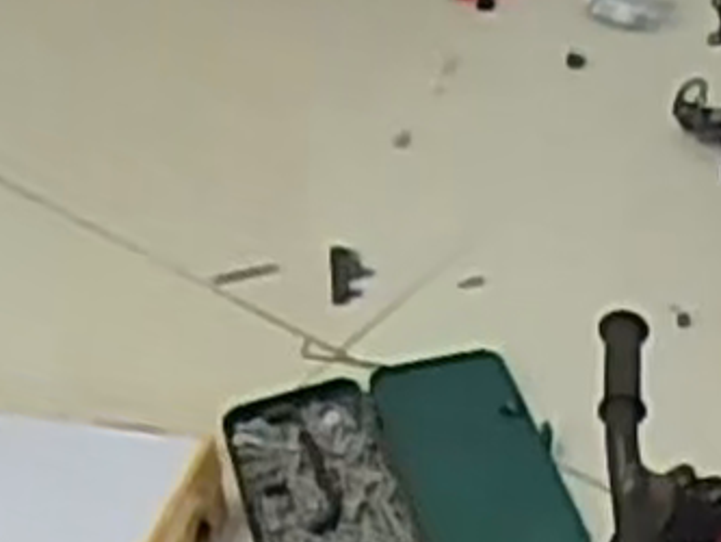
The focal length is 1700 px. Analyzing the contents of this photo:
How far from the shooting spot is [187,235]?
1625 mm

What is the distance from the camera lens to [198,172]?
167.5cm

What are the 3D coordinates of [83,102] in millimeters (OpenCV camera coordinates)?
(-282, -172, 1772)

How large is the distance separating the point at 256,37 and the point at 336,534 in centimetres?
69.5

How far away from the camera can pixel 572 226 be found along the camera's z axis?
1.63 m

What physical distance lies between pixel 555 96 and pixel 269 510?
0.60m

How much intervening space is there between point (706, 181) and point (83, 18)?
70.5cm

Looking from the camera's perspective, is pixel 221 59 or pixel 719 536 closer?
pixel 719 536

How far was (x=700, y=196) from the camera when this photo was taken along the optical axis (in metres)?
1.63

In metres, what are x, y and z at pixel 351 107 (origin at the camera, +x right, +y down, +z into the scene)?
(-0.009, -0.169, 1.763)

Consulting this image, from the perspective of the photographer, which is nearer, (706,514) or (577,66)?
(706,514)

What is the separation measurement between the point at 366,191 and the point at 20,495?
0.49m

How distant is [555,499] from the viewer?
133.9 cm

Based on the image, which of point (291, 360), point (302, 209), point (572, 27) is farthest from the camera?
point (572, 27)

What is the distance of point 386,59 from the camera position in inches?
71.05

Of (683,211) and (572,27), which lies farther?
(572,27)

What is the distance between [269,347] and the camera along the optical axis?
59.69 inches

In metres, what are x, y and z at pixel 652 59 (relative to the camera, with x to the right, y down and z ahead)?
(0.310, -0.224, 1.781)

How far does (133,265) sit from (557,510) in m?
0.54

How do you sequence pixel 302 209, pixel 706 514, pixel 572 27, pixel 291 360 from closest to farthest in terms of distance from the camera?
pixel 706 514
pixel 291 360
pixel 302 209
pixel 572 27

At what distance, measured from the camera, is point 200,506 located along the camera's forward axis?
128.3 centimetres

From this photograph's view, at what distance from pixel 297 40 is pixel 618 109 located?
0.36m

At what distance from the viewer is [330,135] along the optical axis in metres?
1.72
